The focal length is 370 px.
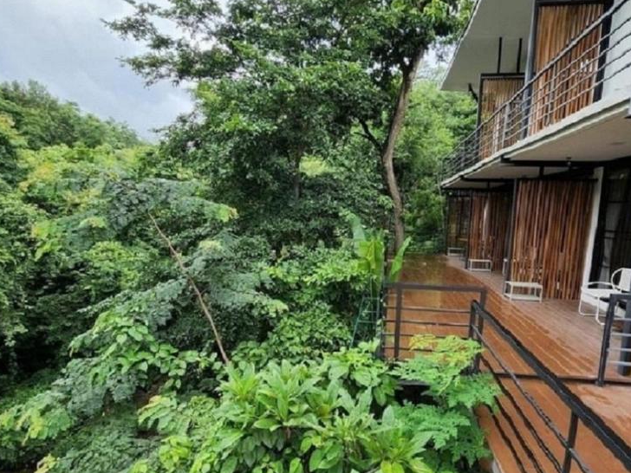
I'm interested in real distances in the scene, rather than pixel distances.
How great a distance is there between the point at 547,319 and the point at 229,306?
197 inches

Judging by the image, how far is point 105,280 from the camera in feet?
31.8

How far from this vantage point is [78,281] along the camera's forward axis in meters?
11.2

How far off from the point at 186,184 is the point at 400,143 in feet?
40.4

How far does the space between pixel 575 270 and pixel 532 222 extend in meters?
1.31

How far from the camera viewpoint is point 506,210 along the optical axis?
11279mm

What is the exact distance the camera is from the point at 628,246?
5.96m

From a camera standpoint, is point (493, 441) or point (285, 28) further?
point (285, 28)

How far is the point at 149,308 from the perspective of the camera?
4612 mm

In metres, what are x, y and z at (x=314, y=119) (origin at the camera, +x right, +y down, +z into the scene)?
(0.00, -2.28, 7.49)

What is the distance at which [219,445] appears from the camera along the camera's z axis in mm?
2513

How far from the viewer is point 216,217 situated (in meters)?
4.86

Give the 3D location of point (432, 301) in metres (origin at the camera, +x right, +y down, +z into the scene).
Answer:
(2.35, 1.30, 7.26)

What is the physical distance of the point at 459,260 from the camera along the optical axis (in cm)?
1380

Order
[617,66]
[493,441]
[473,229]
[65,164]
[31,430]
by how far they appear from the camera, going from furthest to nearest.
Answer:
[473,229] → [617,66] → [65,164] → [31,430] → [493,441]

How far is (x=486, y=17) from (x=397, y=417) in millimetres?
9549

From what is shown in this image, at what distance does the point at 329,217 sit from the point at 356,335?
3111 mm

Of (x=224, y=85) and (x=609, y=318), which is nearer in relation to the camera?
(x=609, y=318)

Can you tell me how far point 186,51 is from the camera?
9.79 m

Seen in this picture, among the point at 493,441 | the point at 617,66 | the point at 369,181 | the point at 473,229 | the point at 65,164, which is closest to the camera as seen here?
the point at 493,441

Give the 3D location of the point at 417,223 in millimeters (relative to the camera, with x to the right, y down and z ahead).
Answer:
(5052, -575, 18203)

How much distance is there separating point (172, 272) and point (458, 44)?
960cm

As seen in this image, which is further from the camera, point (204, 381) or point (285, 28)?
point (285, 28)
